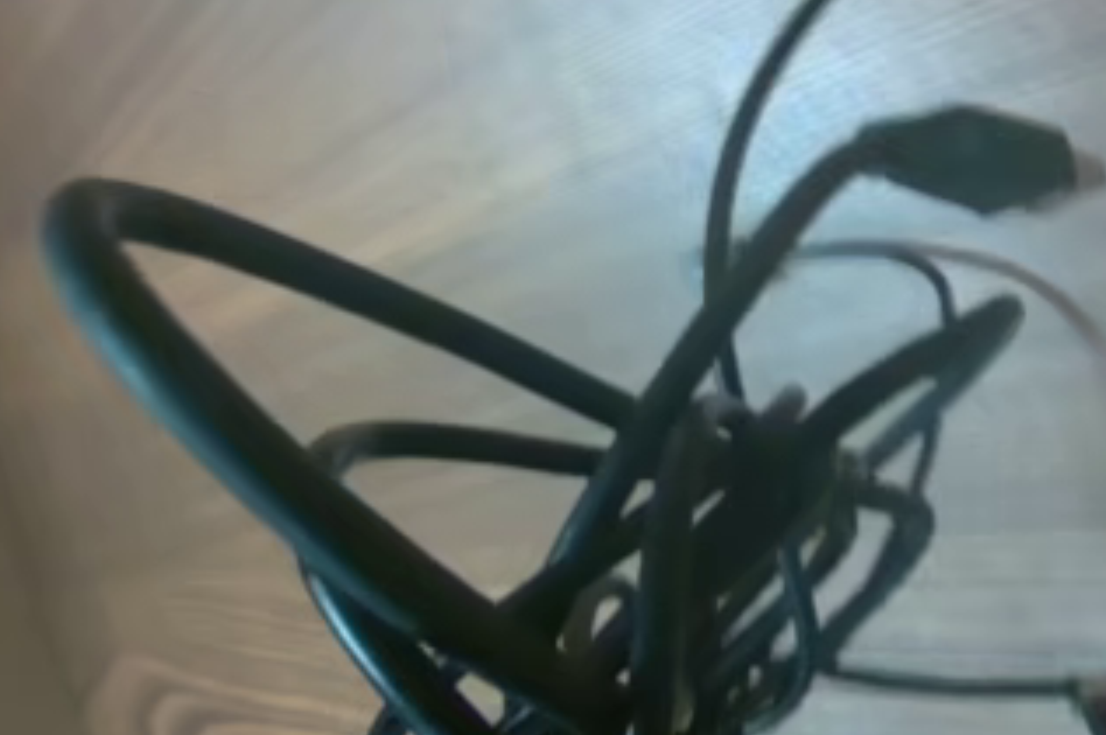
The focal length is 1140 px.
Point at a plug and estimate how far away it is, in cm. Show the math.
Position in the image: (967, 155)
Edges: (863, 131), (1094, 189)
Apparent span = sqrt((1094 - 863)^2 + (189 - 131)^2) = 238 px
Physical span: about 6.1 cm
Depth = focal length * physical span / apparent span = 1140 * 6.1 / 238 = 29.2 cm
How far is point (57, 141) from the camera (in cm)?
62.5
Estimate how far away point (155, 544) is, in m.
0.672
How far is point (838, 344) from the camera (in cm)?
32.0
